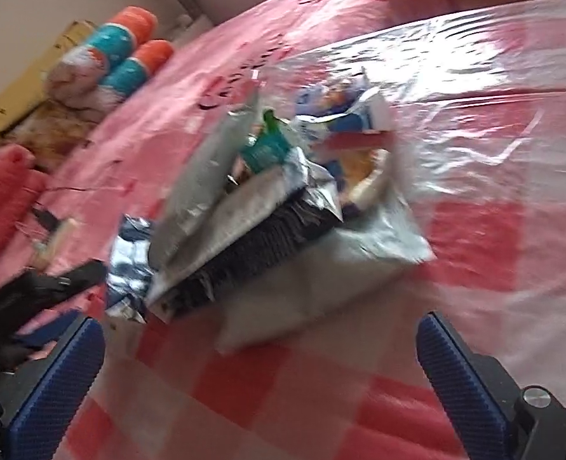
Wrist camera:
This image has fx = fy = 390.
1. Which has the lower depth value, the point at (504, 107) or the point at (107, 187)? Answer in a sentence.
Of the point at (504, 107) and the point at (107, 187), the camera is closer to the point at (504, 107).
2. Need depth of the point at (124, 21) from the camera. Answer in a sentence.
The point at (124, 21) appears at a camera distance of 182.0 centimeters.
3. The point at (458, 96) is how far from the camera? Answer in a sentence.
The distance between the lens and the point at (458, 96) is 27.2 centimeters.
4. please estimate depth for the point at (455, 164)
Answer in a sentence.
In this image, the depth of the point at (455, 164) is roughly 23.6 centimeters.
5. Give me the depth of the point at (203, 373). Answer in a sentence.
In this image, the depth of the point at (203, 373) is roughly 24.2 centimeters.
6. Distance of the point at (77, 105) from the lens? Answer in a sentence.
Judging by eye, the point at (77, 105) is 185.1 centimeters from the camera.
